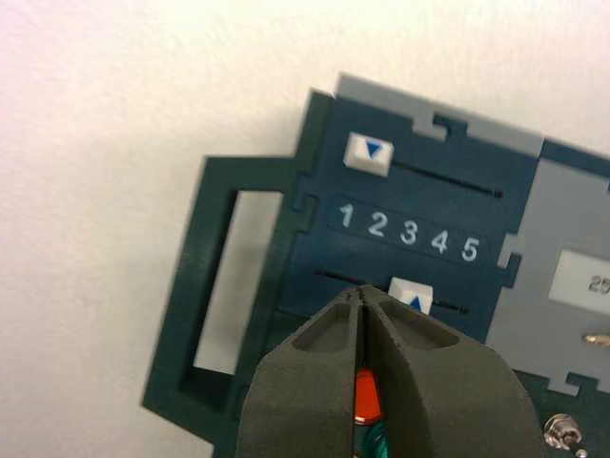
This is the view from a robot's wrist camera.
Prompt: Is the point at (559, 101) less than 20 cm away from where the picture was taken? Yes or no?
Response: No.

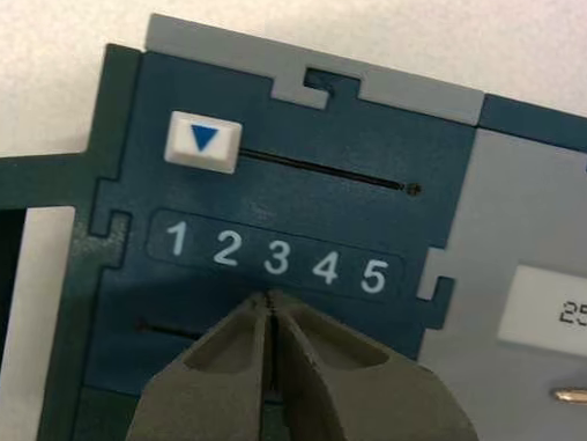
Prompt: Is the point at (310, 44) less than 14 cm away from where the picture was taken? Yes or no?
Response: No.

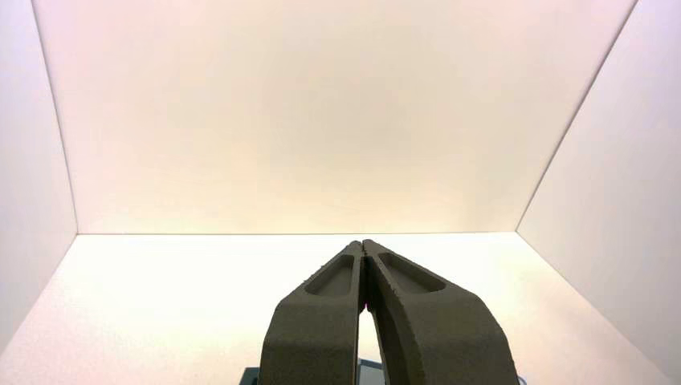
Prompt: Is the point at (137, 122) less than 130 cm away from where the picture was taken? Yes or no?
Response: Yes.

